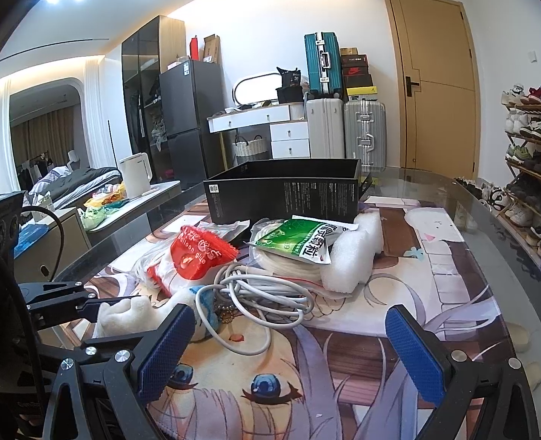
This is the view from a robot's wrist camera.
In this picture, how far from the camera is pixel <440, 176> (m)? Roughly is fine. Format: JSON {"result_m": 0.50}
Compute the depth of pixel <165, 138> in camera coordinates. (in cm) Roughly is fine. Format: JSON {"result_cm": 246}
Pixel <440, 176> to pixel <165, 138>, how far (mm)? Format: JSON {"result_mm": 2745}
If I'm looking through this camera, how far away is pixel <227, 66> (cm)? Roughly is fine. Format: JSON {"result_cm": 221}
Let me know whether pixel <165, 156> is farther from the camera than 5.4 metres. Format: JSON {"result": false}
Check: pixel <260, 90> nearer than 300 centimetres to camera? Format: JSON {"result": true}
